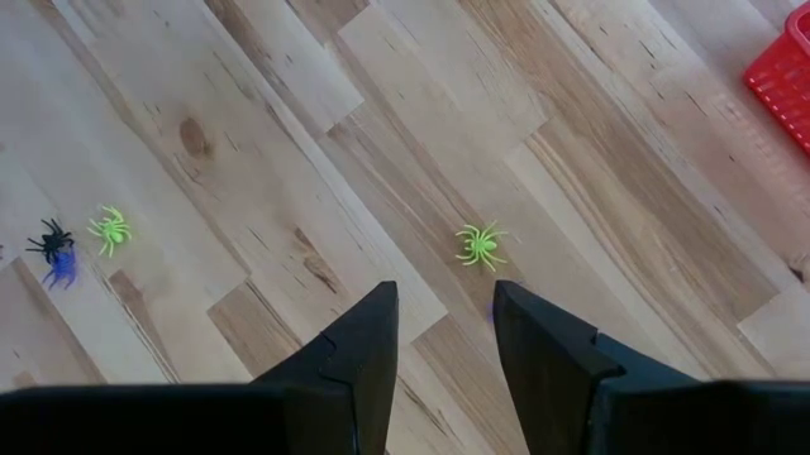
If the gripper and the small black spider at 57,239 were listed in the camera's left-to-right order, would the small black spider at 57,239 come last? -> no
Suppose a detector swapped the horizontal pixel positions of the green spider at 479,240 and the small black spider at 57,239, with x growing rightward. Would the x-value it gives the small black spider at 57,239 be too small or too large? -> too large
Which way does the purple spider at 63,267 slide in the picture if it's pulled away from the green spider at 479,240, right or left? -> left
The purple spider at 63,267 should sit in the middle of the final image. Trimming is not allowed, only adding canvas: which side, right or left? -> left
